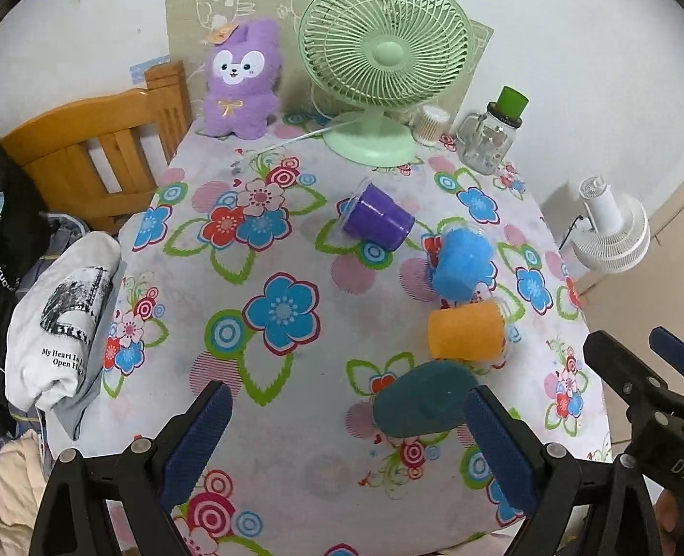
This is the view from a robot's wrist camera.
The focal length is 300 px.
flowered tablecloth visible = Yes.
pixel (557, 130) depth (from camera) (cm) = 55.9
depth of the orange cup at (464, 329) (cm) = 28.5
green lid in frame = Yes.
